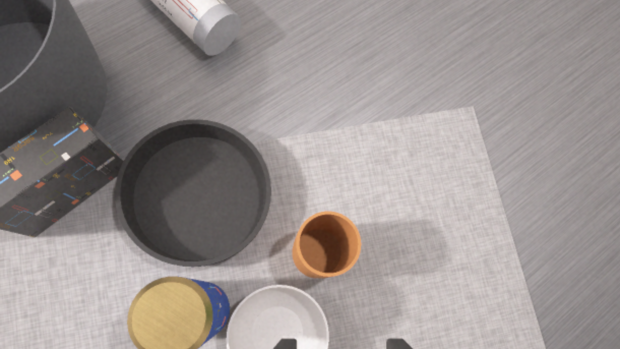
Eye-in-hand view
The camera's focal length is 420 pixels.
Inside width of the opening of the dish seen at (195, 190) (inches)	5.1
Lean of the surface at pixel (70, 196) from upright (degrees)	0
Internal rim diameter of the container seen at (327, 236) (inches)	1.9
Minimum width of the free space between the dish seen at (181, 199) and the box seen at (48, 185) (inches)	0.2
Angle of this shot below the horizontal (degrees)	73
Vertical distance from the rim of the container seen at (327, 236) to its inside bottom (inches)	3.0
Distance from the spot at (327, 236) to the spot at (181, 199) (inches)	5.8
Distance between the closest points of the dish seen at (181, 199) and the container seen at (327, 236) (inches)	1.3
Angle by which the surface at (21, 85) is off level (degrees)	89
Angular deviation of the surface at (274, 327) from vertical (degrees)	90
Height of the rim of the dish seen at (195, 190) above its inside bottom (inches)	1.1
